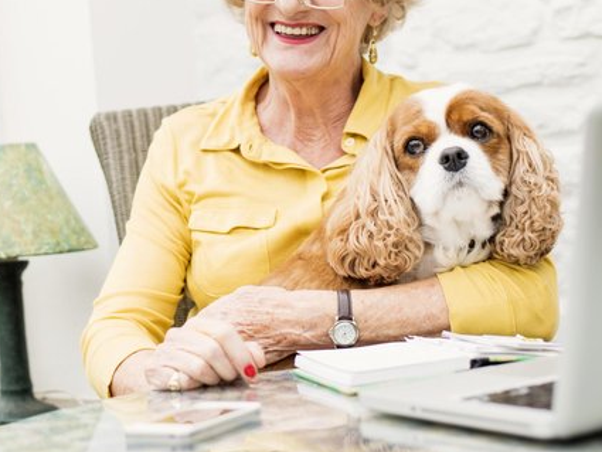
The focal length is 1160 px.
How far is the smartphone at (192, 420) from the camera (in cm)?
103.8
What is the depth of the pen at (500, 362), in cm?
118.8
